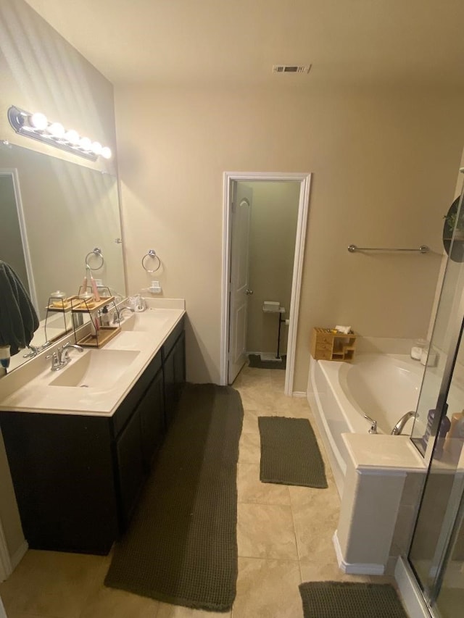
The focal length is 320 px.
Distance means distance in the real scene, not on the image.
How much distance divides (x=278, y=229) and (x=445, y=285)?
2.35 metres

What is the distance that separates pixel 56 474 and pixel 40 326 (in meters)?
0.76

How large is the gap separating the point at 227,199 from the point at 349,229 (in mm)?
1042

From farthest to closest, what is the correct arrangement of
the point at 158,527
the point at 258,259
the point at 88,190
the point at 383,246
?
the point at 258,259 → the point at 383,246 → the point at 88,190 → the point at 158,527

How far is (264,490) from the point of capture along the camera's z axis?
6.70 ft

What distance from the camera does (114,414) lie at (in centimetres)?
145

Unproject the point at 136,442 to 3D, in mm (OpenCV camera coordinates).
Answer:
(-525, 734, 1776)

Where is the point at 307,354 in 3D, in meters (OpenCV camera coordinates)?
(0.71, 0.43, 3.01)

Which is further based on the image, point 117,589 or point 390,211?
point 390,211

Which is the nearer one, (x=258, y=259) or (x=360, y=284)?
(x=360, y=284)

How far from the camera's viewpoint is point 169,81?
239 centimetres

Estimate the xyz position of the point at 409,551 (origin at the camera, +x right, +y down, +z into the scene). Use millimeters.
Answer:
(839, 1145, 1521)

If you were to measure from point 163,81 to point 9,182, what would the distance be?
4.94 ft

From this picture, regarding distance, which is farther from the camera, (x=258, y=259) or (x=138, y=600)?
(x=258, y=259)

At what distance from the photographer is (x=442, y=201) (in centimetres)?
255

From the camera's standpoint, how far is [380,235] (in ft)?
8.70

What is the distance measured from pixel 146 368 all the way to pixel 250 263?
2.22 m

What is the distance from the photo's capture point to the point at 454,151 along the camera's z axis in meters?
2.46

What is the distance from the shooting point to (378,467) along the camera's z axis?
1.44 meters

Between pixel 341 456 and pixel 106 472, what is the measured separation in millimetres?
1414

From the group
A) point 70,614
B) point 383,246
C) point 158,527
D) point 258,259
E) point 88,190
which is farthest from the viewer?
point 258,259

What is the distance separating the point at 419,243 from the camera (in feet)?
8.65

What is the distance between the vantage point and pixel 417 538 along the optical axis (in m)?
1.49
